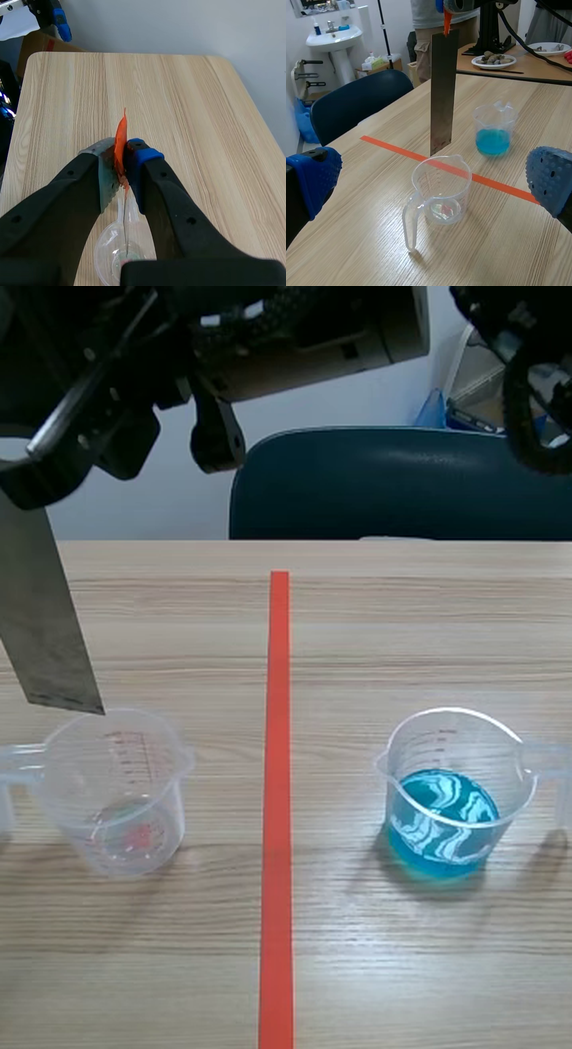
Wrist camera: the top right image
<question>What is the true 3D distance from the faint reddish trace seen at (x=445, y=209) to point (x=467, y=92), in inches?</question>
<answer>Roughly 21.8 inches in a straight line.</answer>
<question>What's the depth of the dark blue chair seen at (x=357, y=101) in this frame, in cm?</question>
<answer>Maybe 79.8 centimetres.</answer>
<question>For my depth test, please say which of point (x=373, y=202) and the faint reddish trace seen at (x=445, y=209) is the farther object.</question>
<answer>Point (x=373, y=202) is the more distant one.</answer>
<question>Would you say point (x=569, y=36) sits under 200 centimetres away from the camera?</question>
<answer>yes</answer>
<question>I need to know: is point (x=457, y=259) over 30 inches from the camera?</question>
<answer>no</answer>
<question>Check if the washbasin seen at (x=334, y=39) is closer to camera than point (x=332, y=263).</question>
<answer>no</answer>
